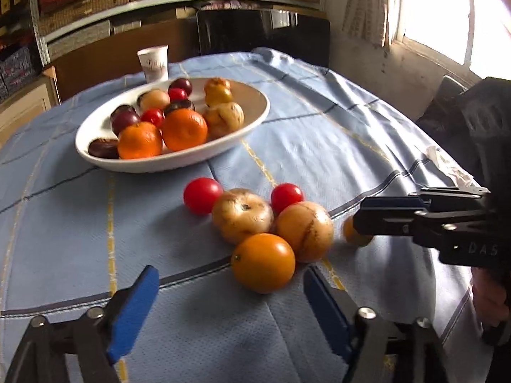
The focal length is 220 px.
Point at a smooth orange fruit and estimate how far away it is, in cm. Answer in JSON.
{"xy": [264, 260], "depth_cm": 12.0}
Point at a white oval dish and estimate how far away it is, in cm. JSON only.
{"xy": [254, 104], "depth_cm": 27.0}
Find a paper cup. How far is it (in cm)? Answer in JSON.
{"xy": [153, 59], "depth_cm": 38.3}
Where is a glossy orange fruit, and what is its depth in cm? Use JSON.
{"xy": [184, 128], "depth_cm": 19.5}
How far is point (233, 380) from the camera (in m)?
0.101
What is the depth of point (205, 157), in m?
0.202
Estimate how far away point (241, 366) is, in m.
0.108
